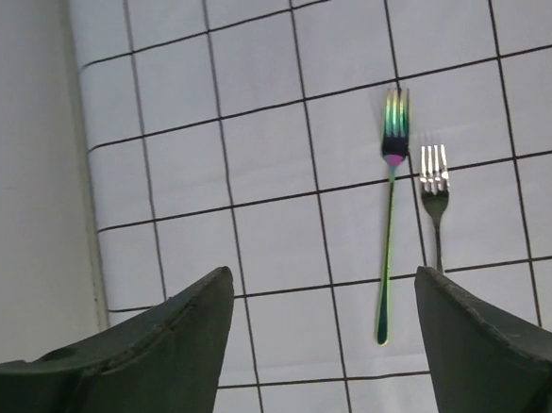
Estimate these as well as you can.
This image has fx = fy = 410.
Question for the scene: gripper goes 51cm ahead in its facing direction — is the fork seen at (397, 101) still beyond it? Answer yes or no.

No

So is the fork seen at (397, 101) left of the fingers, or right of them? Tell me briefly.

Relative to the gripper, the fork seen at (397, 101) is on the right.

